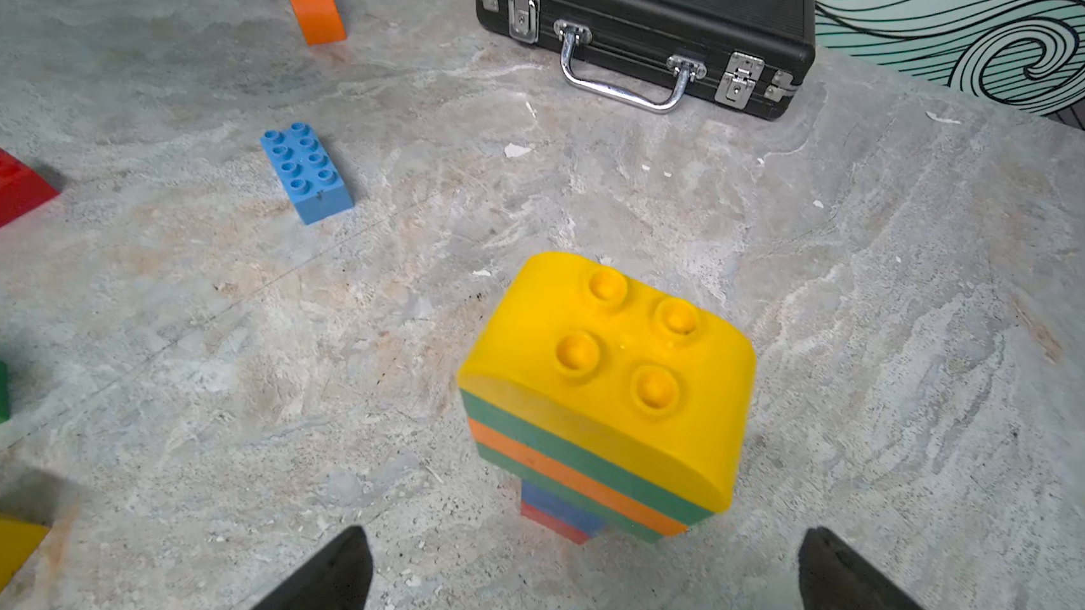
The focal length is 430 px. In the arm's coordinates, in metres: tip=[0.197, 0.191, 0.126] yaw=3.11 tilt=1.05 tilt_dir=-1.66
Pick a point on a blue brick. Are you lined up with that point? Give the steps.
Blue brick: pixel (313, 183)
Going straight down, the gripper lands at: (553, 583)
Gap right in the image ≈ -0.160 m
Gap up in the image ≈ 0.197 m
Image right, in the arm's axes = (cos(yaw), sin(yaw)) = (cos(3.11), sin(3.11)) = (-1.000, 0.032)
Image up, in the arm's axes = (-sin(yaw), cos(yaw)) = (-0.032, -1.000)
Move = gap right × image right + gap up × image up = -0.160 × (-1.000, 0.032) + 0.197 × (-0.032, -1.000) = (0.154, -0.202) m
Goal = tip + move = (0.197, 0.191) + (0.154, -0.202) = (0.351, -0.011) m
Distance to move = √(0.154² + (-0.202)²) = 0.254 m
Lined up (within 0.02 m)? 0.254 ≥ 0.02, so no
